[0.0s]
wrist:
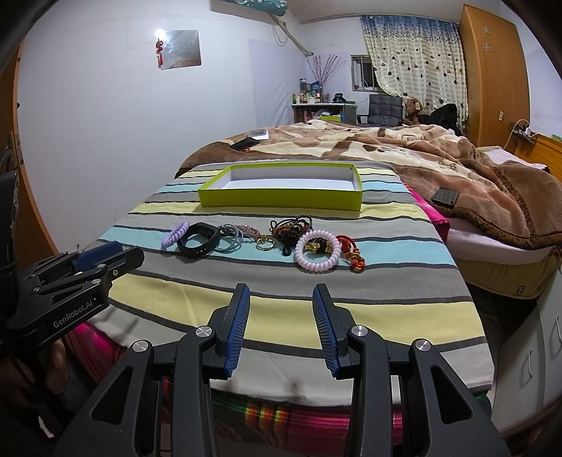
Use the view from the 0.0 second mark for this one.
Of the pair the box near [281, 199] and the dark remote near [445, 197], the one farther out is the dark remote.
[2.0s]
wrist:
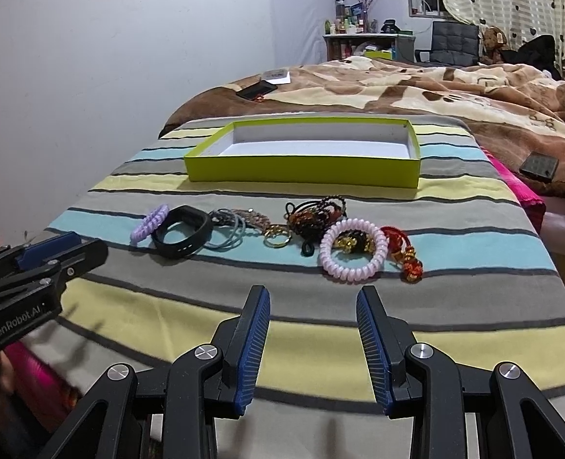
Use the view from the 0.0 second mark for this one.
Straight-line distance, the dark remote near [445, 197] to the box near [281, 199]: 53.0 cm.
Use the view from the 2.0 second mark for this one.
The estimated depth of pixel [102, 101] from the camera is 128.7 cm.
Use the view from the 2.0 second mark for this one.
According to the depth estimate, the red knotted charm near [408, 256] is 20.1 cm from the camera.
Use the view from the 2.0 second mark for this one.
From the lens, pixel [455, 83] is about 95.9 cm away.
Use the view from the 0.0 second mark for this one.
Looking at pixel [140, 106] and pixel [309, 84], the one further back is pixel [309, 84].
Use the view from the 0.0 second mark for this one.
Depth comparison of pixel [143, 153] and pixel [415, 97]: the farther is pixel [415, 97].
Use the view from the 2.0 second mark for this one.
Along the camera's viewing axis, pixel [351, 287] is 19.7 cm out.
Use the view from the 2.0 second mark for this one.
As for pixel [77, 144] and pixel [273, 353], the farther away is pixel [77, 144].
